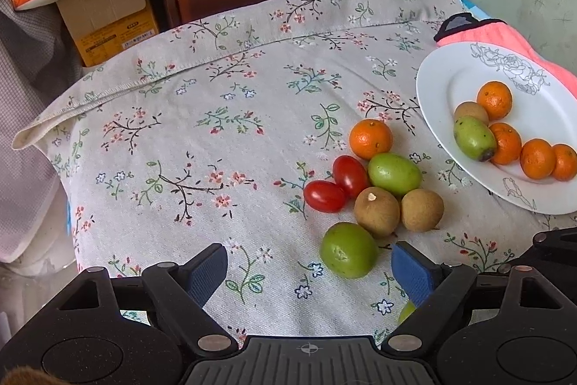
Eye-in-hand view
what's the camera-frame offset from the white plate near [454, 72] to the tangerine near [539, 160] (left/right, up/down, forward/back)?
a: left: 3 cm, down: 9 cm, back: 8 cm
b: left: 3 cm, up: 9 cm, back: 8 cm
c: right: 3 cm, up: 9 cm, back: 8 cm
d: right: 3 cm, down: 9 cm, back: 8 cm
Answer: d
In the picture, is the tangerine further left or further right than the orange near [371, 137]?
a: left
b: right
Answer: b
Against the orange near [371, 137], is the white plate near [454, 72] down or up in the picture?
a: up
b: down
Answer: a
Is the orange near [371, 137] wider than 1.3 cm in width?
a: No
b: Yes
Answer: b
